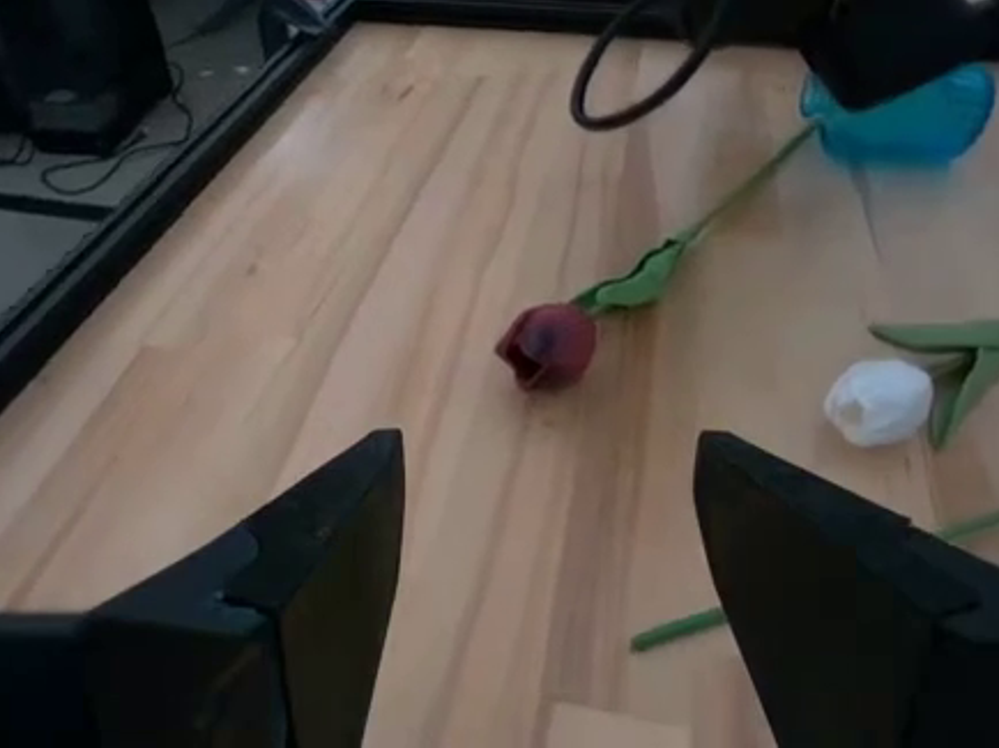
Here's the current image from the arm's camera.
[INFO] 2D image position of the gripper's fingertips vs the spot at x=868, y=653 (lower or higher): higher
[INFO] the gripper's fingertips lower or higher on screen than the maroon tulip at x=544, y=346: lower
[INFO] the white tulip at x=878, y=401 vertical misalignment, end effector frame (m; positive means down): 0.061
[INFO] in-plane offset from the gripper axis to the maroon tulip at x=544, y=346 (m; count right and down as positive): [0.010, 0.051]
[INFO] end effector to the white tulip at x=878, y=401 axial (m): 0.158
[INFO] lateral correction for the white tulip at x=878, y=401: right
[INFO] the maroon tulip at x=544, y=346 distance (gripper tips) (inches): 7.8
